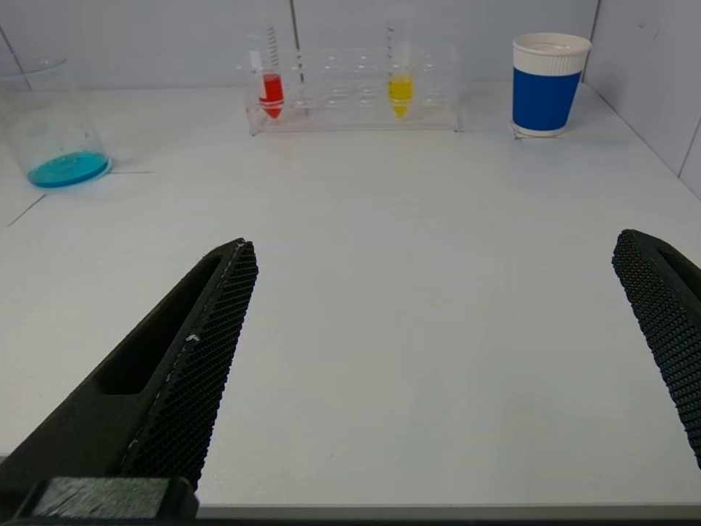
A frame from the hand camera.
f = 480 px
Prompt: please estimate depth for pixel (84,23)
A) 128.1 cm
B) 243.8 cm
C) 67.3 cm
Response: C)

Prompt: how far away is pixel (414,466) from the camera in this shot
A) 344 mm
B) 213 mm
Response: B)

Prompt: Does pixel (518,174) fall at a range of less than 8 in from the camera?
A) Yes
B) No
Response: B)

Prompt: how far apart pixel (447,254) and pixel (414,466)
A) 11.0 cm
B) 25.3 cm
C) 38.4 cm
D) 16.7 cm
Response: D)

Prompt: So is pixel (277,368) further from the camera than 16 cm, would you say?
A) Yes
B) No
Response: A)

